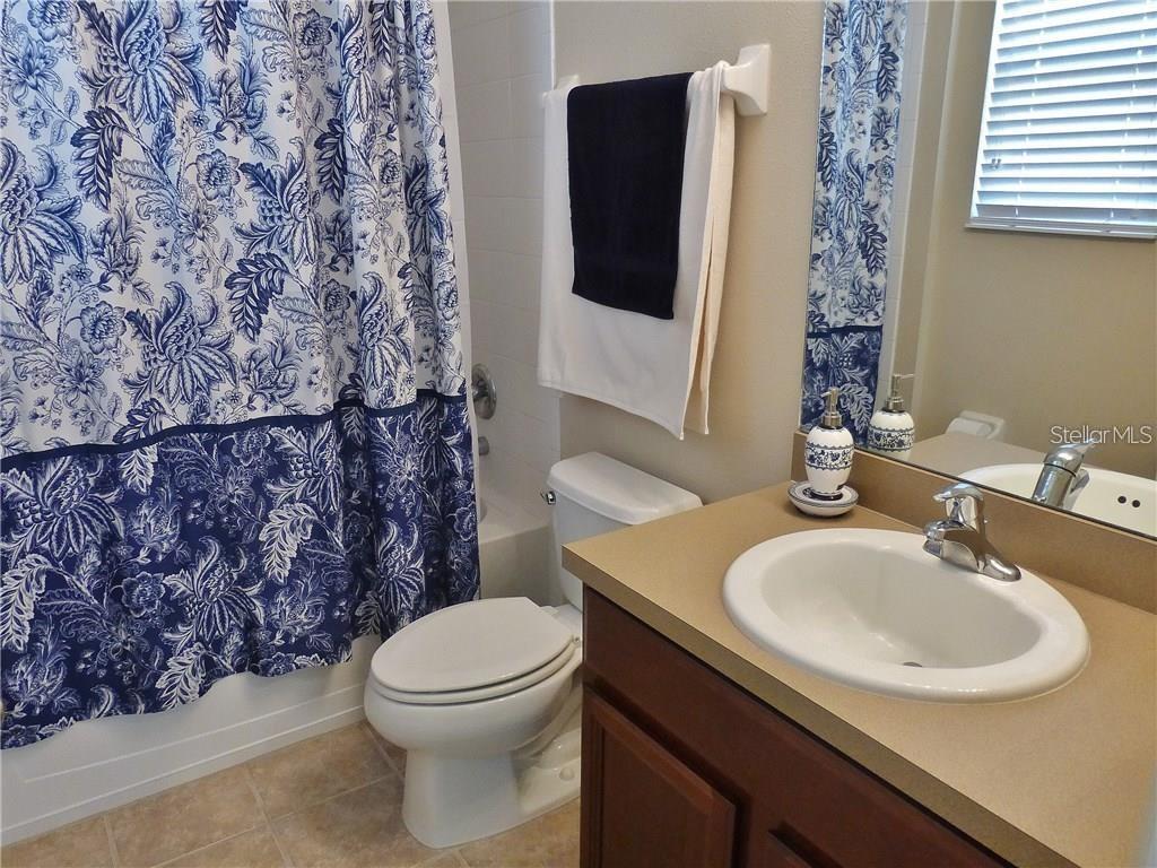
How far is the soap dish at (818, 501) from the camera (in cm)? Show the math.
Edge pixels: (787, 496), (857, 501)
Actual size: about 12.6 cm
Apparent size = sqrt((857 - 787)^2 + (501 - 496)^2) = 70 px
Focal length: about 840 px
Distance = focal length * actual size / apparent size = 840 * 12.6 / 70 = 151.2 cm
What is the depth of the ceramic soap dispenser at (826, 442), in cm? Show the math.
Edge pixels: (837, 388), (821, 497)
Actual size: about 19.3 cm
Apparent size = sqrt((837 - 821)^2 + (497 - 388)^2) = 110 px
Distance = focal length * actual size / apparent size = 840 * 19.3 / 110 = 147.4 cm
